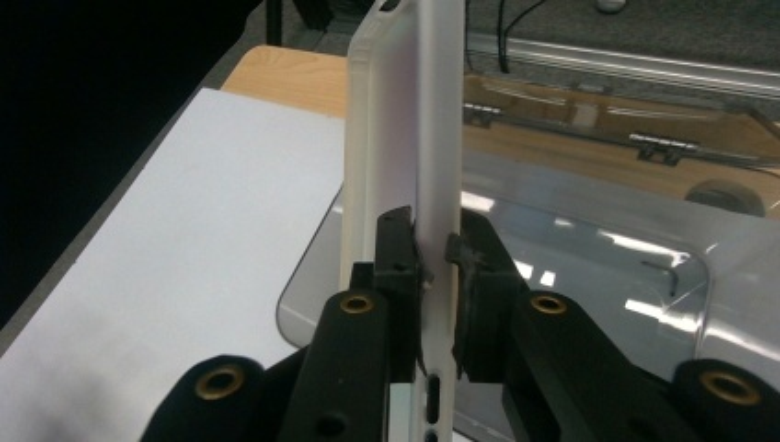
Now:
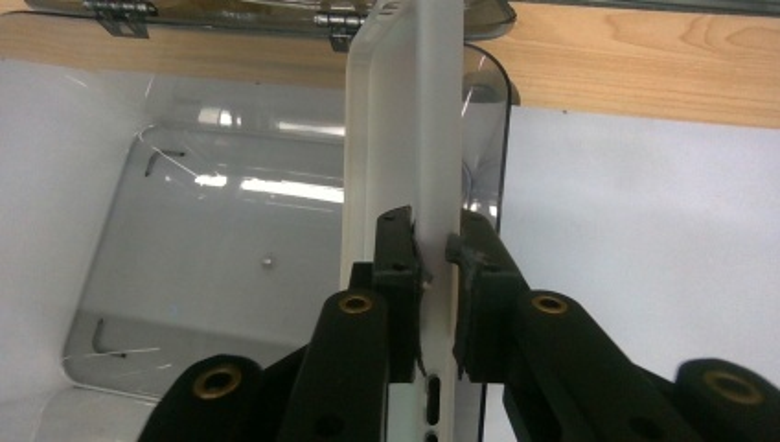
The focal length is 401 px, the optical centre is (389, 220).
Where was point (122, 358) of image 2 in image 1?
hidden
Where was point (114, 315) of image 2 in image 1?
hidden
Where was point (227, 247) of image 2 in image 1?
hidden
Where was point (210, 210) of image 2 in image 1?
hidden
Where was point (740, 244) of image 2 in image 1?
out of view
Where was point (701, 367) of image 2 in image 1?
on the gripper
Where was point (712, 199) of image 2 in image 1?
out of view
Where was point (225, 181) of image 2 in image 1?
hidden
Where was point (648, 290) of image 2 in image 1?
out of view
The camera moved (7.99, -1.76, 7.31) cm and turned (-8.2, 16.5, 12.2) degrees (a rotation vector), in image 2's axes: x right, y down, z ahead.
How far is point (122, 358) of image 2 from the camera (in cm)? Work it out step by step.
In image 1: hidden, so can't triangulate
Depth by eye ≈ 22.9 cm
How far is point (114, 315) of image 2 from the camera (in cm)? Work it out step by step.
In image 1: hidden, so can't triangulate
Depth by eye ≈ 23.6 cm
